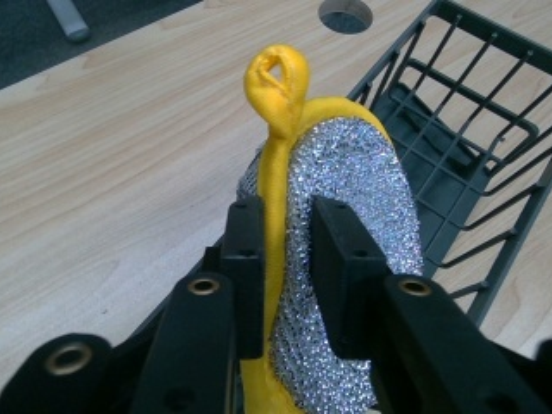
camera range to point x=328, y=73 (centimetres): 31.2
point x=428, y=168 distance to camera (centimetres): 25.2
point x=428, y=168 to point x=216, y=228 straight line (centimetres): 14.5
